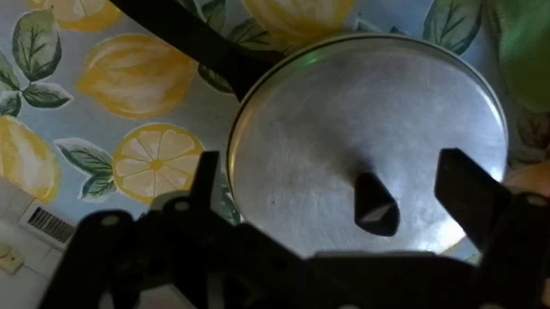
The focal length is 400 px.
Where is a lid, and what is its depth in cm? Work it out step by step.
Location: (374, 100)
Edge pixels: (229, 147), (506, 141)
Apparent size = √((506 − 229)² + (147 − 141)²) = 277 px
Physical size ≈ 14.9 cm
Distance = focal length × physical size / apparent size = 400 × 14.9 / 277 = 21.5 cm
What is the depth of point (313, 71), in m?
0.20
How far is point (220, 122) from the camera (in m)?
0.30
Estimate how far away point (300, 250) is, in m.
0.24
